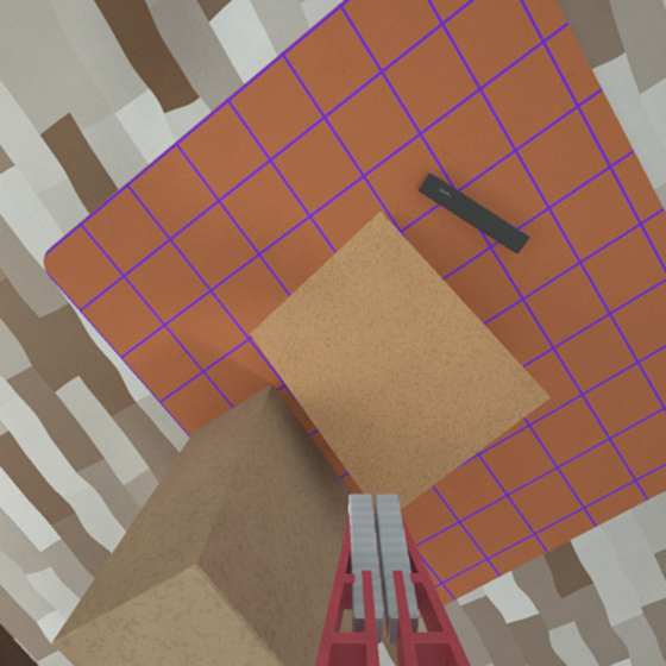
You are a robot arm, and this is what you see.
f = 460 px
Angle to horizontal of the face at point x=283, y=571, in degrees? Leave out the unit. 90
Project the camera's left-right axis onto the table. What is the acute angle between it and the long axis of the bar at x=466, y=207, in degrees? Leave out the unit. 31
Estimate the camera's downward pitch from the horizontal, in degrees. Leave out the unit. 74
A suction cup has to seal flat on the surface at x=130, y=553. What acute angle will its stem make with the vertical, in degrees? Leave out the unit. 90
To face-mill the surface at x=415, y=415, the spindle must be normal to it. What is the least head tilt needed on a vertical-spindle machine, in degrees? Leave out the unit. 28
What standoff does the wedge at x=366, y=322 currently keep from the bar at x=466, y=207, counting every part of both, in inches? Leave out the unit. 0.9
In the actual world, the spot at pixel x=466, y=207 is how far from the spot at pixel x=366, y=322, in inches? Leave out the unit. 3.2
